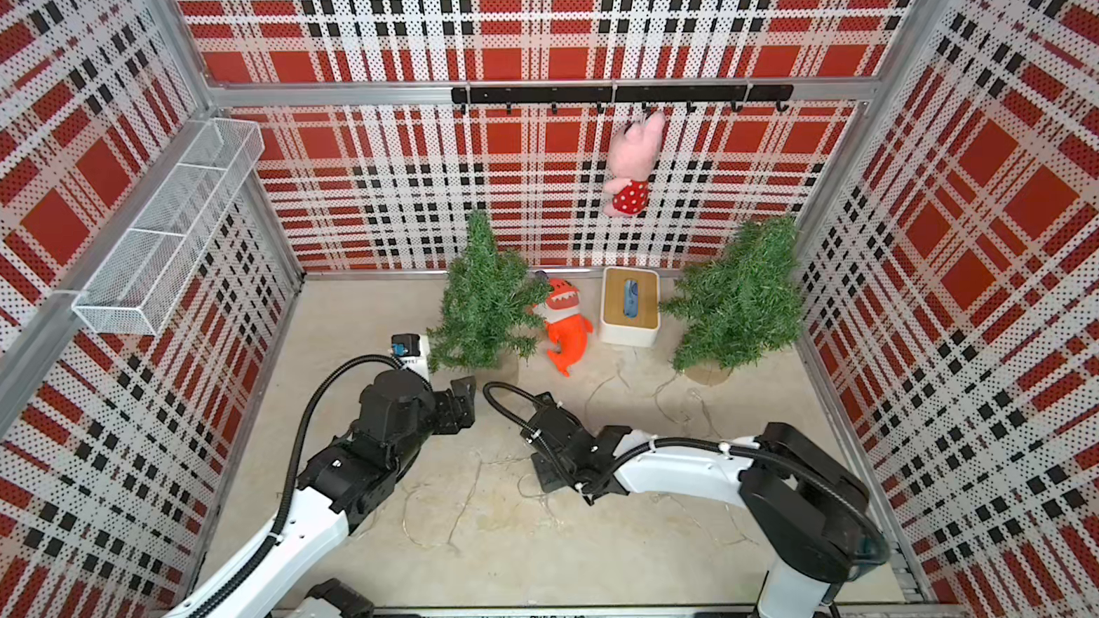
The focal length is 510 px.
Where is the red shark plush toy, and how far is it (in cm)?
(570, 330), 107.7 cm
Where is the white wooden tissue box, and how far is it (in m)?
(630, 313), 1.080 m
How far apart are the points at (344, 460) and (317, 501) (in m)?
0.053
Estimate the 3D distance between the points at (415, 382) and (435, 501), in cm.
38.8
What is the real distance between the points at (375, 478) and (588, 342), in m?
0.625
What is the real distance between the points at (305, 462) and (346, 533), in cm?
9.0
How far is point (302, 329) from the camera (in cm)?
114.6
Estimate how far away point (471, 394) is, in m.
0.751
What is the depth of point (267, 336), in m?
1.172
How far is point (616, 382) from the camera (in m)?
1.046
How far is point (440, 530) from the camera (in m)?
0.854
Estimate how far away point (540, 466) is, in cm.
80.7
